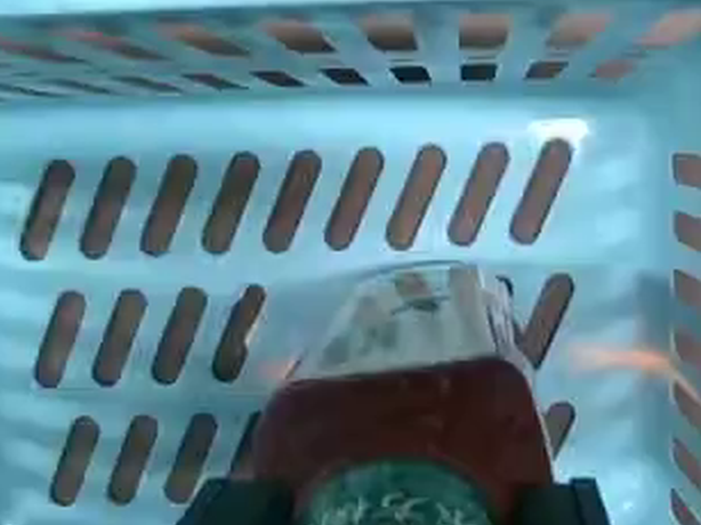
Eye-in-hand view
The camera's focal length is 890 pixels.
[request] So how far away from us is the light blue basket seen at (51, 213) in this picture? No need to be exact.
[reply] 33 centimeters
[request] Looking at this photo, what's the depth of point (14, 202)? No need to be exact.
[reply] 33 centimeters
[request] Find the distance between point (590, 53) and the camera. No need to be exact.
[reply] 22 centimeters
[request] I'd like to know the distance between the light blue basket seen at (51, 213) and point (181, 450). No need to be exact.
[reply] 10 centimeters
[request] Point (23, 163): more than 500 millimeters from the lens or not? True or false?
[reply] false
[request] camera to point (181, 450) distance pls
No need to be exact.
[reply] 34 centimeters
